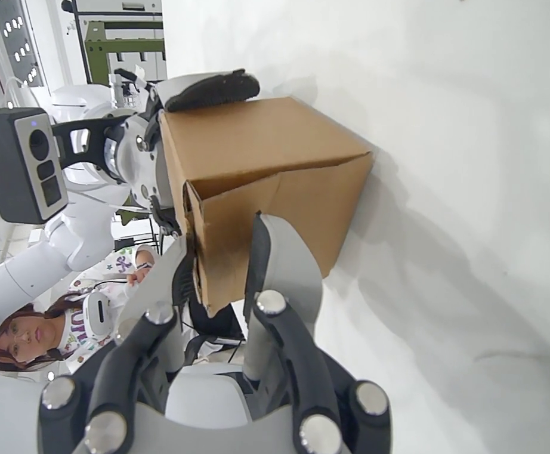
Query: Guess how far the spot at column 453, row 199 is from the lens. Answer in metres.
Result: 0.107 metres
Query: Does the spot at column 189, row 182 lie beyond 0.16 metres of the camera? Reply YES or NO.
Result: NO
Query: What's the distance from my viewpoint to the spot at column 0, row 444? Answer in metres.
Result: 0.281 metres
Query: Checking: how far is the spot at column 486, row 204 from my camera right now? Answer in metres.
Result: 0.098 metres
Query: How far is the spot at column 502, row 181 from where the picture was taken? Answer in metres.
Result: 0.092 metres
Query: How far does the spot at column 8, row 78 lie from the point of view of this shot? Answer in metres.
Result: 4.827 metres
